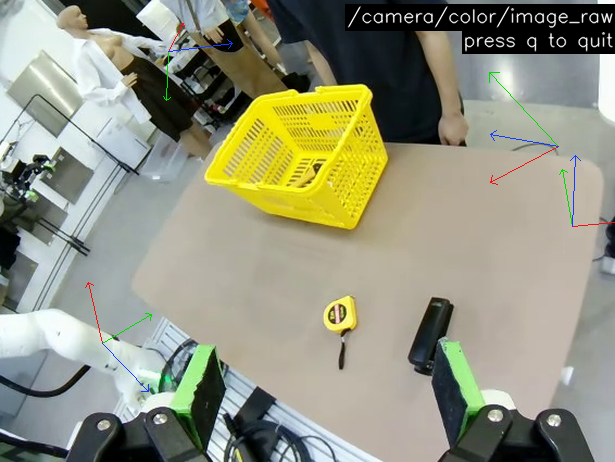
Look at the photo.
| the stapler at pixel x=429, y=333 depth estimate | 54 centimeters |
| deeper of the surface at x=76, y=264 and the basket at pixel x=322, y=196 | the surface at x=76, y=264 |
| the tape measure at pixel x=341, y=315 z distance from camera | 67 centimeters |
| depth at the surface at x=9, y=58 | 267 centimeters |
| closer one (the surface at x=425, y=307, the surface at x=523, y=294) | the surface at x=523, y=294 |
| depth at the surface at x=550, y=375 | 45 centimeters |
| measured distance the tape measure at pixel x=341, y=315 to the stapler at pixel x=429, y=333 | 18 centimeters |
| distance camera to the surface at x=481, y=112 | 174 centimeters |
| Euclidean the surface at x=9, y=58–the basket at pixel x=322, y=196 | 377 centimeters |
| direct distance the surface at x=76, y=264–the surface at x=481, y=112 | 388 centimeters |
